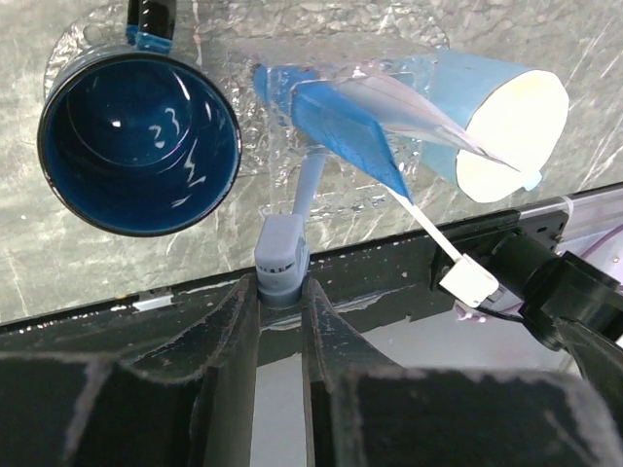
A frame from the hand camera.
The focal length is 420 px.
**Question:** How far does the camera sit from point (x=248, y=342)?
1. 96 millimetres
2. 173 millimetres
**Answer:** 1

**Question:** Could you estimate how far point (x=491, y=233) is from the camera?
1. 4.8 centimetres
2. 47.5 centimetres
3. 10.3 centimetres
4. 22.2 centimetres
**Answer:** 2

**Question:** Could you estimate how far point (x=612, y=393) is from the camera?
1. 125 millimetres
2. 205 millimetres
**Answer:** 2

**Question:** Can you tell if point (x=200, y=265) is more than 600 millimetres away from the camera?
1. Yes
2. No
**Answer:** 2

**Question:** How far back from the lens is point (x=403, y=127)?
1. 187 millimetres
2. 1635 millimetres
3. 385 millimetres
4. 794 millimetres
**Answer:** 1

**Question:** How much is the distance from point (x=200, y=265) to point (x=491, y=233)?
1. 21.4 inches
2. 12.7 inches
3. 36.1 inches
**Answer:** 2

